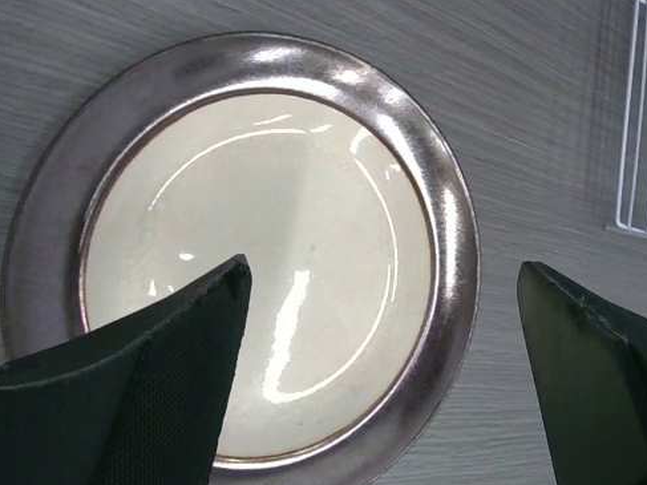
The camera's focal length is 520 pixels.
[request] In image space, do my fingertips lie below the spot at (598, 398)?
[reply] no
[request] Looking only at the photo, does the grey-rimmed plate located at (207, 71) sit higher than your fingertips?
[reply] yes
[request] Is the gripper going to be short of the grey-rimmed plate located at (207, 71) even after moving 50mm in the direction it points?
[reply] yes
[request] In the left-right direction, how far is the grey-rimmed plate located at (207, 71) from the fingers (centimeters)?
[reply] 7.9cm left
